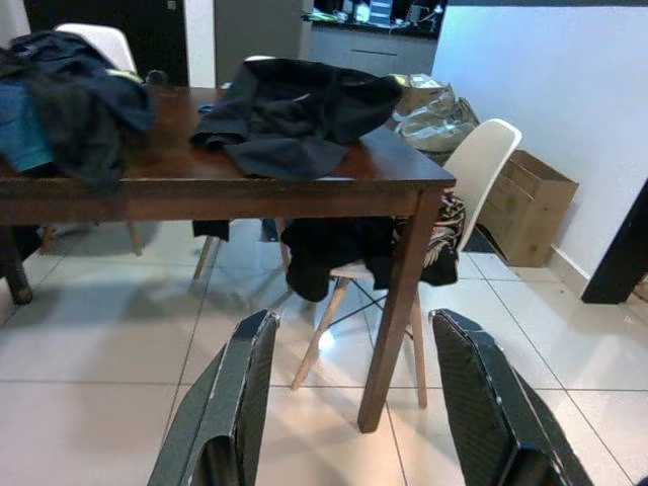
Input: Quick one: depth of the spot at (215, 398) in inches? Just the number.
Output: 3.0
Input: How far away from the viewer does the spot at (554, 433) sit in inches? Just the number.
Output: 2.8
Input: Verify: the spot at (290, 225) has smaller depth from the camera than the spot at (73, 61). (Y/N)
Output: N
Input: Find out if the spot at (234, 96) is farther than 50in from the camera
(Y/N)
Output: N
Input: Give me the direct distance from the spot at (73, 61) to the spot at (215, 398). Report lengths in inches. Just the number.
Output: 29.5
Input: Please report the distance between the lens and the spot at (337, 70). Report lengths in inches. Just the number.
Output: 29.5
Input: What is the Euclidean distance between the spot at (554, 433) and the spot at (234, 96) in inches? Just the number.
Output: 30.1
Input: please estimate depth for the spot at (72, 168)
Report lengths in inches. Just the number.
Output: 20.4
